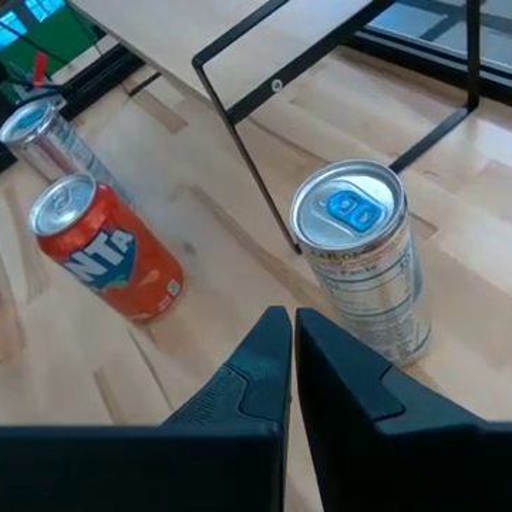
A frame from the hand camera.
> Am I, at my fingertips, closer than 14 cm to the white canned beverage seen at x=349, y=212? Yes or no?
yes
